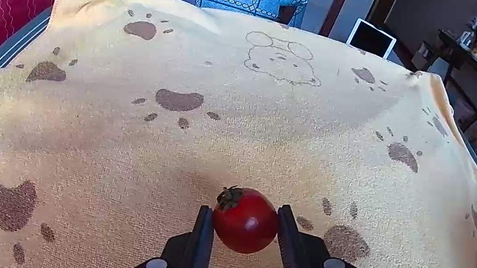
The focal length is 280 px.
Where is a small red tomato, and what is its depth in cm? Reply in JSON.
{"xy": [246, 228], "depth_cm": 11.3}
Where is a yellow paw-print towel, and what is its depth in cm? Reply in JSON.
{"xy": [113, 139], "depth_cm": 18.4}
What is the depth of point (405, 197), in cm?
23.5
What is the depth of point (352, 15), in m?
3.225
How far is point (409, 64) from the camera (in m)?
3.111
